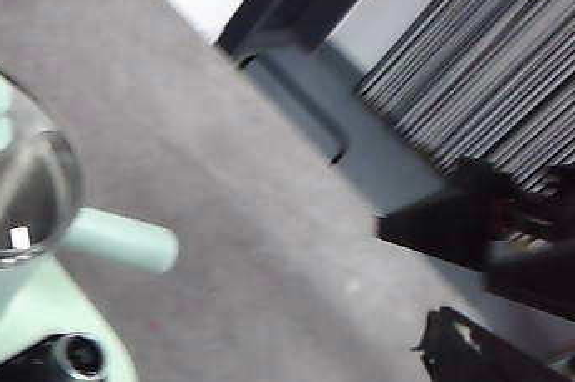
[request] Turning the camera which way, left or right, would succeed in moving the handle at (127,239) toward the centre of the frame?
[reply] left
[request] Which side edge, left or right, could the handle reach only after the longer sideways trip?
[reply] right
